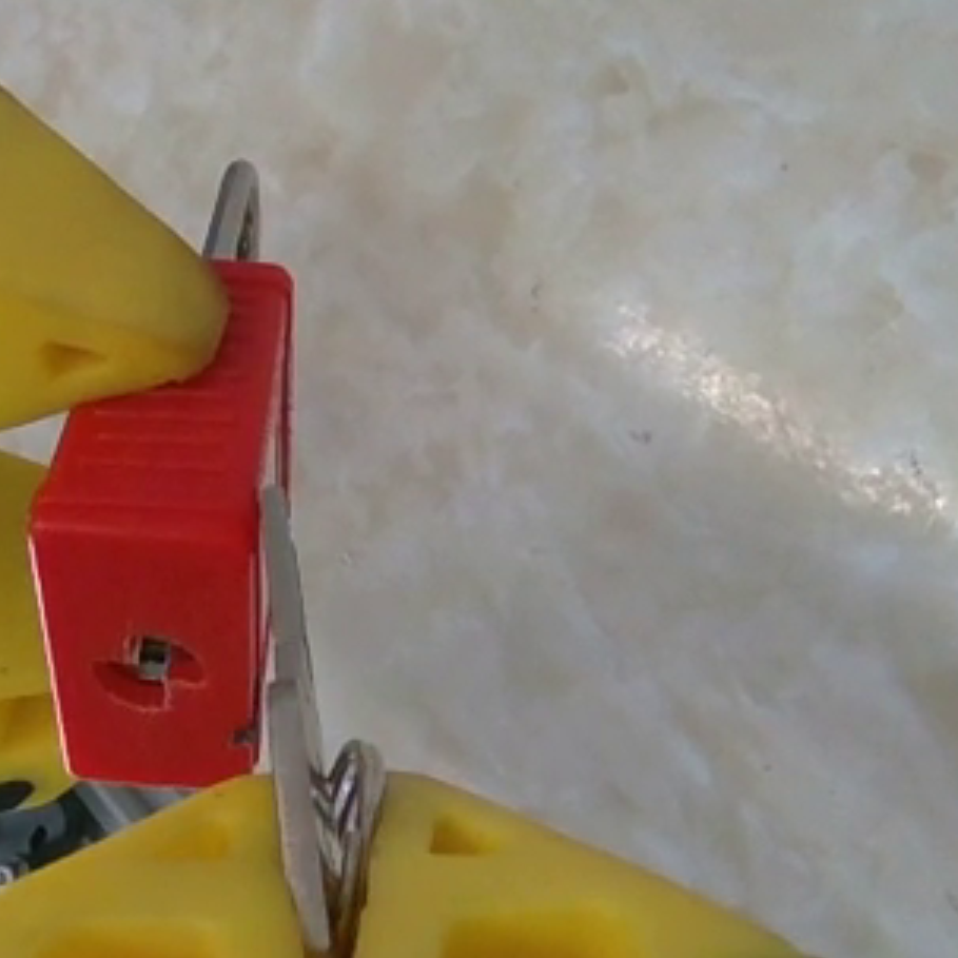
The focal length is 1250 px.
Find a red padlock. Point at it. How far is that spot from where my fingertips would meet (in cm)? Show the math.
Where the fingertips would meet: pixel (306, 846), depth ≈ 9.3 cm
Red padlock: pixel (147, 513), depth ≈ 11.0 cm
Forward = object depth - fingertip depth = 11.0 - 9.3 = 1.7 cm
Right of the fingertips ≈ -1.4 cm
Down from the fingertips ≈ -2.3 cm
Total distance = √(forward² + right² + down²) = √(1.7² + (-1.4)² + (-2.3)²) = 3.2 cm
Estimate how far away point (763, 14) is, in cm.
35.3
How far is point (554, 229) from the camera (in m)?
0.382
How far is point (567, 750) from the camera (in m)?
0.348
